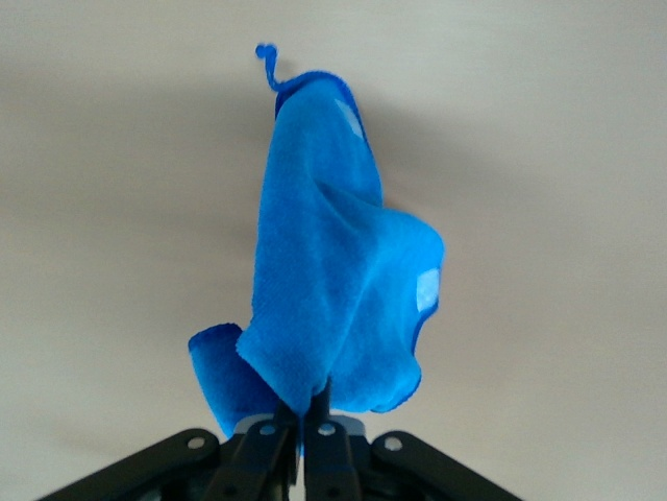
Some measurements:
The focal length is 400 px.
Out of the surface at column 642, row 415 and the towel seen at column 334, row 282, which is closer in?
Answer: the towel seen at column 334, row 282
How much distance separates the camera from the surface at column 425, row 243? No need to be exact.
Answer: around 32 cm
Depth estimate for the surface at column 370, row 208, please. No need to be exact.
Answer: around 21 cm
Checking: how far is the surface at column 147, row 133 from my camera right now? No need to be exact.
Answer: around 35 cm
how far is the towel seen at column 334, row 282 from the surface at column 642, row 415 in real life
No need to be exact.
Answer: around 46 cm
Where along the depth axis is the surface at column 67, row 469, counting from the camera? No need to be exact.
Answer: around 53 cm
